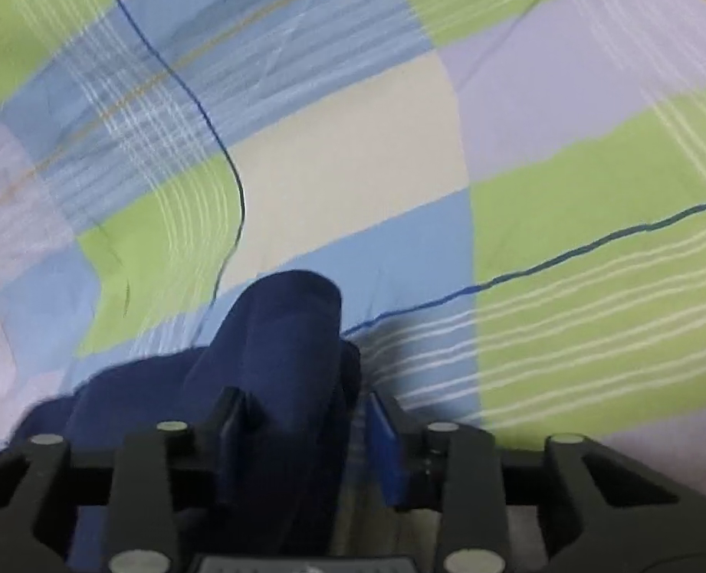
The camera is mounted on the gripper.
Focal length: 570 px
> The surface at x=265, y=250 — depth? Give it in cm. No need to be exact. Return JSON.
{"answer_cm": 35}
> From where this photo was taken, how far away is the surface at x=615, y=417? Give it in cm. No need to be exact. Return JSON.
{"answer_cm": 14}
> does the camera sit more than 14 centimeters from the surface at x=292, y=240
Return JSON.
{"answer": true}
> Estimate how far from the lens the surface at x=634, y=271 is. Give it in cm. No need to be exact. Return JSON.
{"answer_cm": 17}
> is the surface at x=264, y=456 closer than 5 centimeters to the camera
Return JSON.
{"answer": false}
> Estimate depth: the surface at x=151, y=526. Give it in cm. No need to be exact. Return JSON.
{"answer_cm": 6}
